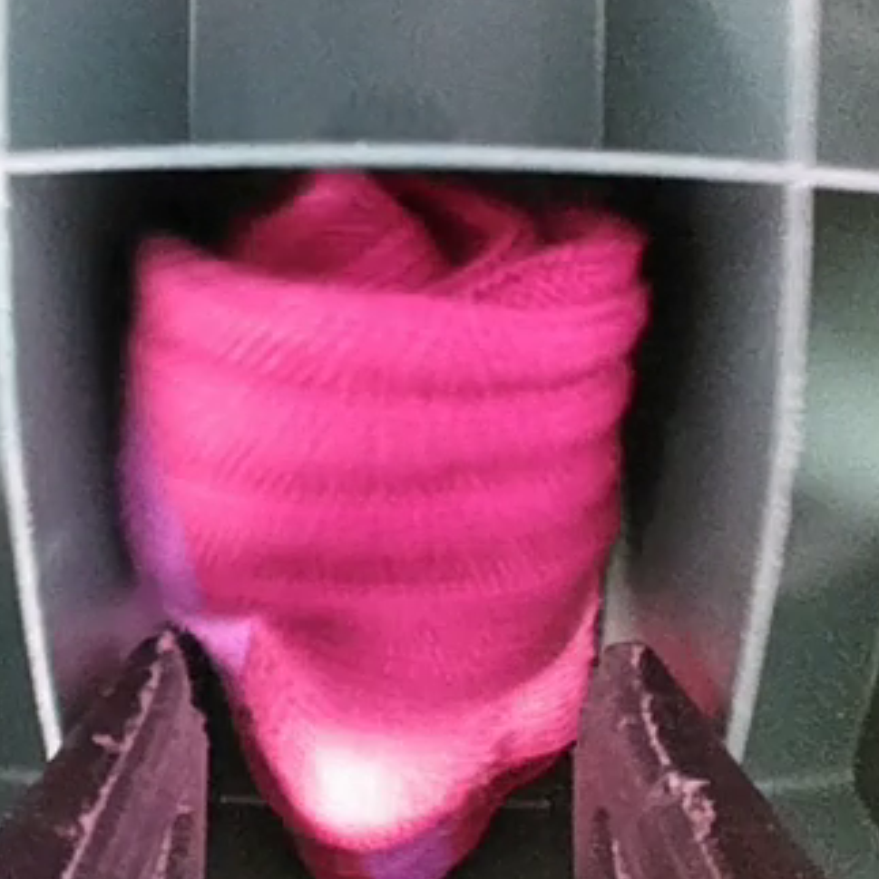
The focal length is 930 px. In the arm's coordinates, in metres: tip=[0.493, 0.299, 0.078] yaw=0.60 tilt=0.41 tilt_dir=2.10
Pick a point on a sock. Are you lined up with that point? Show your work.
Sock: pixel (382, 390)
Where the gripper would land: (386, 658)
Offset right in the picture ≈ 0.000 m
Offset up in the picture ≈ 0.029 m
Picture right, in the arm's axes = (cos(yaw), sin(yaw)) = (cos(0.60), sin(0.60)) = (0.825, 0.565)
Picture up, in the arm's axes = (-sin(yaw), cos(yaw)) = (-0.565, 0.825)
Move = offset right × picture right + offset up × picture up = 0.000 × (0.825, 0.565) + 0.029 × (-0.565, 0.825) = (-0.016, 0.024) m
Target = tip + move = (0.493, 0.299) + (-0.016, 0.024) = (0.477, 0.323) m
Length of the move = √((-0.016)² + 0.024²) = 0.029 m
Lined up (within 0.02 m)? 0.029 ≥ 0.02, so no
